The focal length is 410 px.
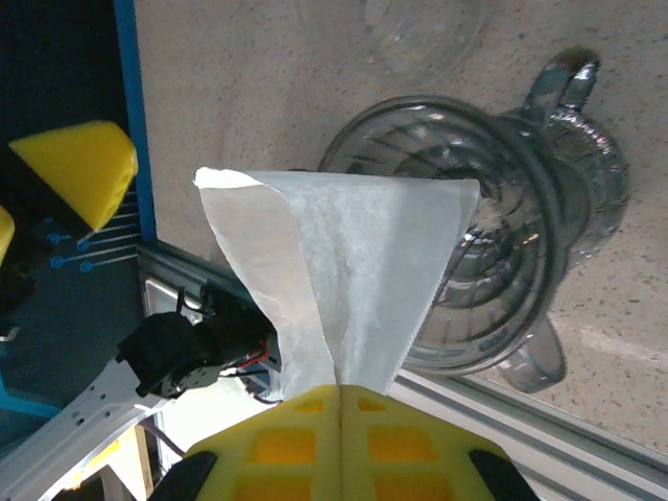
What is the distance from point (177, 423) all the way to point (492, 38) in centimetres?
82.0

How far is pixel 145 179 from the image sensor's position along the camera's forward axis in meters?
0.65

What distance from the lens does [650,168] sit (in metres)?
0.24

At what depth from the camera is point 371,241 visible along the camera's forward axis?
0.420ft

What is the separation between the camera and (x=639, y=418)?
268 millimetres

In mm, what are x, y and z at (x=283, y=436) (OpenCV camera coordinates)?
(-9, 32, 71)

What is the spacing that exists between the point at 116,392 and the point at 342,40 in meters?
0.40

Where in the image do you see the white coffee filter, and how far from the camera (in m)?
(334, 283), 0.120 m

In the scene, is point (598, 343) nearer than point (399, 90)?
Yes

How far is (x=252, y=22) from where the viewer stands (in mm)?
417

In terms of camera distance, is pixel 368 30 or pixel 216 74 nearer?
pixel 368 30

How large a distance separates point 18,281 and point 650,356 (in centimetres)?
36.7

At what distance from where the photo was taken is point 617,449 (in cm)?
28.1

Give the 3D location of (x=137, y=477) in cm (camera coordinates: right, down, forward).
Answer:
(-43.3, 48.7, 88.3)

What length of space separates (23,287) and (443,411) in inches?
12.96

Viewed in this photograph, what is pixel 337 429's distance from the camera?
0.228 ft

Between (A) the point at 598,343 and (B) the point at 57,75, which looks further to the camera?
(B) the point at 57,75

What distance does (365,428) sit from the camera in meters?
0.07

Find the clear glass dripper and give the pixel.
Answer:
(501,209)
